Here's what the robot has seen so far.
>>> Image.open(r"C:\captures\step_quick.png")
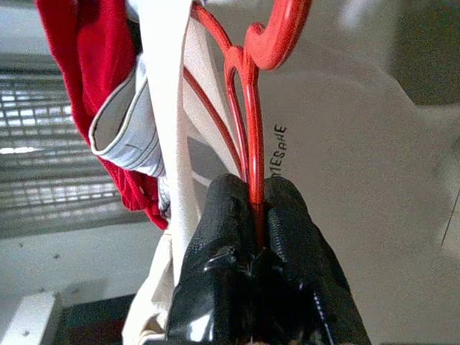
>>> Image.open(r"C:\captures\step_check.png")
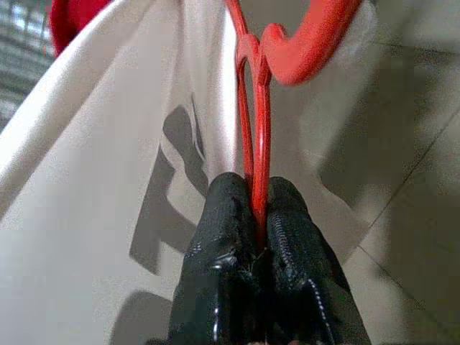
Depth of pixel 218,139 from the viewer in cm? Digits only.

11.3

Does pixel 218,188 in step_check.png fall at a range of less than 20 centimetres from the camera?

yes

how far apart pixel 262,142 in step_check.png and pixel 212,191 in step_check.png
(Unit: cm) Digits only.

1.8

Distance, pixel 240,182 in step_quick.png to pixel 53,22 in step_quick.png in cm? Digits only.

27.5

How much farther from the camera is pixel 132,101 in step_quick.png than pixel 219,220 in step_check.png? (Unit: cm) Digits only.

19.9

